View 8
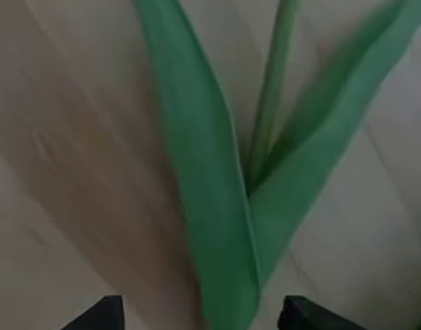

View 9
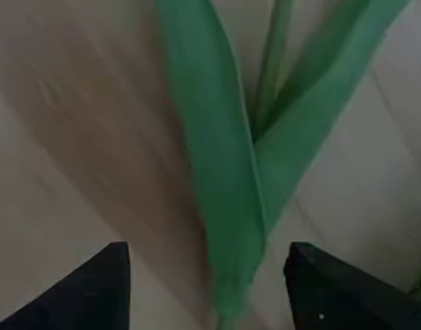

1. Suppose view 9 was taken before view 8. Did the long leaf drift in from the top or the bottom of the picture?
the top
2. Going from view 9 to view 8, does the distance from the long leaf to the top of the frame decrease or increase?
increase
